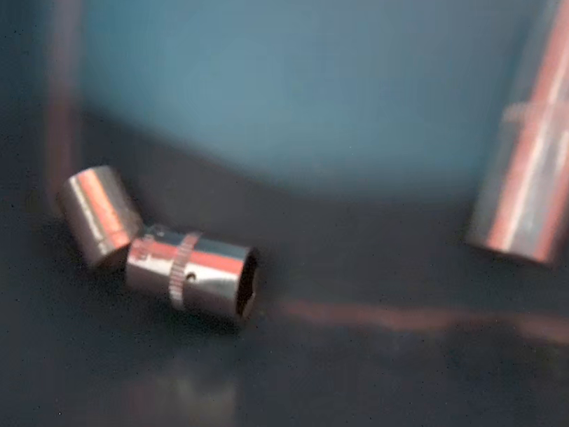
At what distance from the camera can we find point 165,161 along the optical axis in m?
0.115

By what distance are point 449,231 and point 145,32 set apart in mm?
85

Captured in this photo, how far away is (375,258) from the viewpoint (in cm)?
10.3

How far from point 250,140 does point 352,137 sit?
2.3 cm

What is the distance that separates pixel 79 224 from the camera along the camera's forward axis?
10.5 centimetres

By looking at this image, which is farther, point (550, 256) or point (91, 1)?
point (91, 1)

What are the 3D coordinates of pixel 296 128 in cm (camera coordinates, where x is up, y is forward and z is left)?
(1.8, 11.0, -0.2)

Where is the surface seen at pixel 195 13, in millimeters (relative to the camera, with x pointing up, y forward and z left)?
(45, 117, 22)

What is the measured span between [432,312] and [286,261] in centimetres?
3.2

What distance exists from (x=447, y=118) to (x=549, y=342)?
4.6 cm

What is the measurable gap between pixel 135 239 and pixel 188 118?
3.1 cm

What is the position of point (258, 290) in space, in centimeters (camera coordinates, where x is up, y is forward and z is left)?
(-1.7, 10.7, 0.6)

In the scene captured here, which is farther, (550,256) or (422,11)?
(422,11)

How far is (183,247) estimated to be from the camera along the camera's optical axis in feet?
0.326

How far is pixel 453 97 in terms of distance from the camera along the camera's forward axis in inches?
4.07

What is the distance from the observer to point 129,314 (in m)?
0.098

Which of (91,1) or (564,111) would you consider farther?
(91,1)

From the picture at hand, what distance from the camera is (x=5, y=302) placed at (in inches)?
3.36

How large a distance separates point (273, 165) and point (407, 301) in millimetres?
41

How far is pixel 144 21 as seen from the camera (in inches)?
4.70

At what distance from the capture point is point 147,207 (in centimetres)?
11.5
